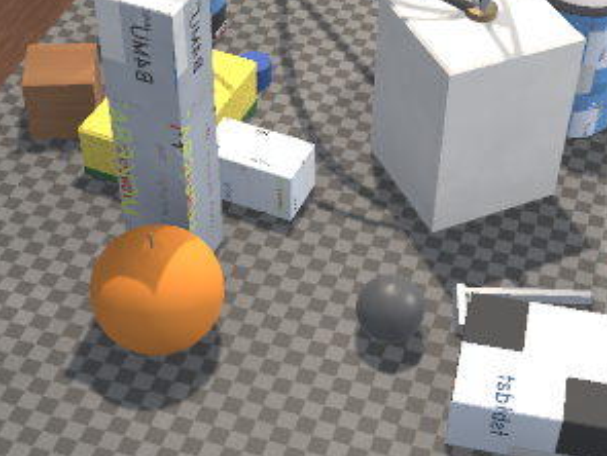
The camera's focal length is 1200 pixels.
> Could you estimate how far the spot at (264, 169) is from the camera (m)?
I'd say 0.746 m.
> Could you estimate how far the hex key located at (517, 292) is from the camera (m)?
I'd say 0.712 m.
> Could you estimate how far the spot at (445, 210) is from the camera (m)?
I'd say 0.748 m.
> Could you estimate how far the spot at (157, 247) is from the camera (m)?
I'd say 0.652 m.
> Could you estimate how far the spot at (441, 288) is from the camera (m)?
I'd say 0.725 m.
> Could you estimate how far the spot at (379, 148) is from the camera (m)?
I'd say 0.800 m.
